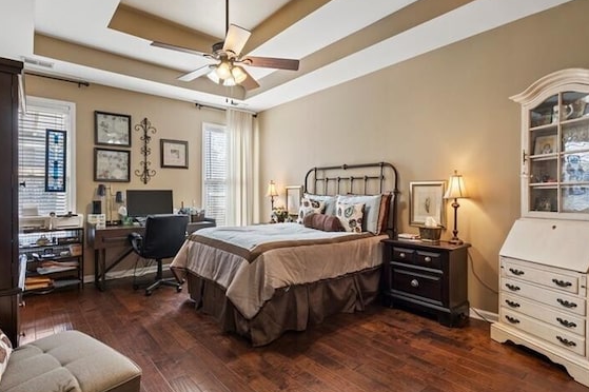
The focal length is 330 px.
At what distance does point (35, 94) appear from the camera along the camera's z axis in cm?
393

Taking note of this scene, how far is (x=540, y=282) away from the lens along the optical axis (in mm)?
2464

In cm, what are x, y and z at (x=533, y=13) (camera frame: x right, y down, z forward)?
(203, -156, 287)

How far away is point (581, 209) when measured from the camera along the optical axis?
7.97ft

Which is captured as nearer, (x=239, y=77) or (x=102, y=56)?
(x=239, y=77)

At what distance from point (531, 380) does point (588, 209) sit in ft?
4.04

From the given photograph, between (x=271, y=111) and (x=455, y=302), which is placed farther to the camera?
(x=271, y=111)

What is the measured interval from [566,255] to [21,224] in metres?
5.36

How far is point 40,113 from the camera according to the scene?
13.1ft

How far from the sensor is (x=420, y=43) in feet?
11.2

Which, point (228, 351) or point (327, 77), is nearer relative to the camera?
point (228, 351)

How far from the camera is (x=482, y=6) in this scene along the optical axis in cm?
278

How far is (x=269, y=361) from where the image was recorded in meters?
2.37

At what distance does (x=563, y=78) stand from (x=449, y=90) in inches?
43.3

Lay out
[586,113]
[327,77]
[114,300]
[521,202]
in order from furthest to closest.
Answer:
[327,77], [114,300], [521,202], [586,113]

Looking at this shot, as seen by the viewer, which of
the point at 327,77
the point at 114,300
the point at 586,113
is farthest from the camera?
the point at 327,77

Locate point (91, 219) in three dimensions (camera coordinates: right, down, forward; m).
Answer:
(-2.63, 0.31, 4.12)

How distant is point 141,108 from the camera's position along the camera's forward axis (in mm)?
4802

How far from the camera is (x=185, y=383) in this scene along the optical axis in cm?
208

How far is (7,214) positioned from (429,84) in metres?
3.77

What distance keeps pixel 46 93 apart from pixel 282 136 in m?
3.35

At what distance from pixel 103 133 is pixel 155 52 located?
54.4 inches

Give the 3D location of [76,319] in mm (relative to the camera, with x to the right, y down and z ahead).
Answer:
(-2075, 1175, 3034)
